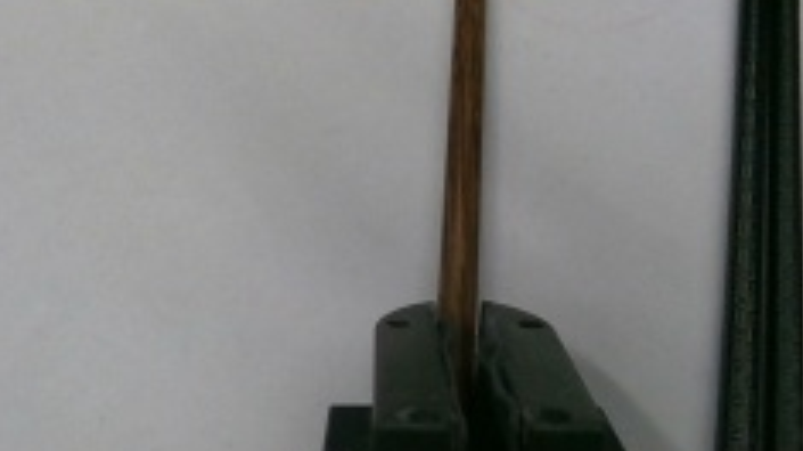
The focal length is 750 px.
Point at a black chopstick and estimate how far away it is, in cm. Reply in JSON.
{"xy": [767, 206], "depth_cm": 11.6}
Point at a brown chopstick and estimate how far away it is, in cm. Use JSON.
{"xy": [463, 138], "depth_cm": 12.5}
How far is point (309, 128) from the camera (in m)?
0.129
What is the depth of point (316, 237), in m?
0.122
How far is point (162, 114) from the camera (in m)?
0.132
